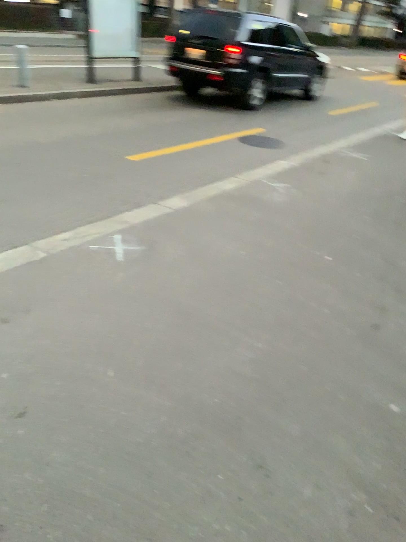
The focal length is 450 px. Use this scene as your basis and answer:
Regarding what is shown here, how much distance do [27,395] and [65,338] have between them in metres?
0.40

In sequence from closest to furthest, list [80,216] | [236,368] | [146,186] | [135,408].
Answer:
[135,408] < [236,368] < [80,216] < [146,186]

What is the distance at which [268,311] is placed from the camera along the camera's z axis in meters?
2.52

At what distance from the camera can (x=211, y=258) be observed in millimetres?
3076

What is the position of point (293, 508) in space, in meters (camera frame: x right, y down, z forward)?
(0.30, 0.79, 1.46)

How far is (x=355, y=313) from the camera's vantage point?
102 inches

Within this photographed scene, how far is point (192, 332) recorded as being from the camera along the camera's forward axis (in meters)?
2.30

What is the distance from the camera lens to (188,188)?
467 cm

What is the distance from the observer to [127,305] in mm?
2482

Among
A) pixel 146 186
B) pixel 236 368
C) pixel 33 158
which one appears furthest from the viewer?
pixel 33 158

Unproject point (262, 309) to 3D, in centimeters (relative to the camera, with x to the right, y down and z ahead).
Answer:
(34, 25, 254)

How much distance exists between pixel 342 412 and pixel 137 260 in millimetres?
1641

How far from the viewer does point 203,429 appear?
1.73 meters

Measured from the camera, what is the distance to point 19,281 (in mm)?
2625

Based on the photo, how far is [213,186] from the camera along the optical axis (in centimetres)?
475

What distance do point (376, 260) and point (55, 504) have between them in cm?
266

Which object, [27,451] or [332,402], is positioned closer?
[27,451]

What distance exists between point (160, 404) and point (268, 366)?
0.56 meters

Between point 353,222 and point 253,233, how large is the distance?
1.01 metres

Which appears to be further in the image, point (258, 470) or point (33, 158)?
point (33, 158)

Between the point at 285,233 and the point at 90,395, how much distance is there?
2.18 m

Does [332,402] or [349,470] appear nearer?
[349,470]

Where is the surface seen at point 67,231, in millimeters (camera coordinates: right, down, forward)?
(-1037, -265, 3457)
